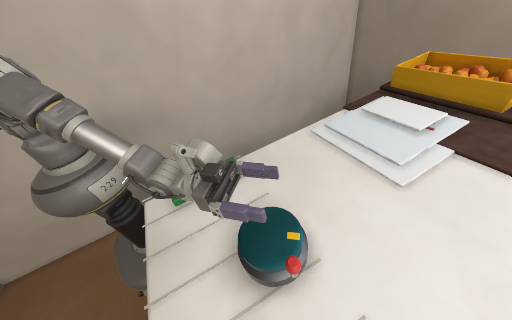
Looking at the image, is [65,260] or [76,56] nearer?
[76,56]

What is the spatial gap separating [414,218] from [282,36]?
134.7 cm

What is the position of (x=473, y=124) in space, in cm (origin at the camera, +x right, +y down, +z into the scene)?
(76.4, -12.5, 66.6)

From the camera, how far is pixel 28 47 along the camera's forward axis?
2.780 feet

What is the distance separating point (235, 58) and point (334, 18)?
852mm

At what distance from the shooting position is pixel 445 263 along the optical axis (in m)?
0.395

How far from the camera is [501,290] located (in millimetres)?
349

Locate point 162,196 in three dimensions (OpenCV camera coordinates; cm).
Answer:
(-18.3, 7.1, 37.1)

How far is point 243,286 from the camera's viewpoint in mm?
430

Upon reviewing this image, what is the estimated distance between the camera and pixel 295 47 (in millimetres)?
1421

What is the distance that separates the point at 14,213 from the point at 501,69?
8.442 ft

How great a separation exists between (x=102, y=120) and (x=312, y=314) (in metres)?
1.361

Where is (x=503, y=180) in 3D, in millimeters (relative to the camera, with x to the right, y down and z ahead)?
(660, 55, 506)

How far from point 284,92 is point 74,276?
2.032 meters

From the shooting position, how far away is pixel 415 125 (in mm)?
679

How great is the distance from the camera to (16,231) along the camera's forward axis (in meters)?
1.210

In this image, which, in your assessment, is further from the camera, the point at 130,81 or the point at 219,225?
the point at 130,81

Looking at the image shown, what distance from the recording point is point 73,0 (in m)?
0.837

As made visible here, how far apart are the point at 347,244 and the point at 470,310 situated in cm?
21.0

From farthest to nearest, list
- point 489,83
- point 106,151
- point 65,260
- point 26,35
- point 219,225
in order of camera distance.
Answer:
1. point 65,260
2. point 26,35
3. point 489,83
4. point 219,225
5. point 106,151

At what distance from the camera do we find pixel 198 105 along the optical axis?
131.8 centimetres

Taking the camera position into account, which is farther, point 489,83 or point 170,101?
point 170,101

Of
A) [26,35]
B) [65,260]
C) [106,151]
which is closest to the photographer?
[106,151]
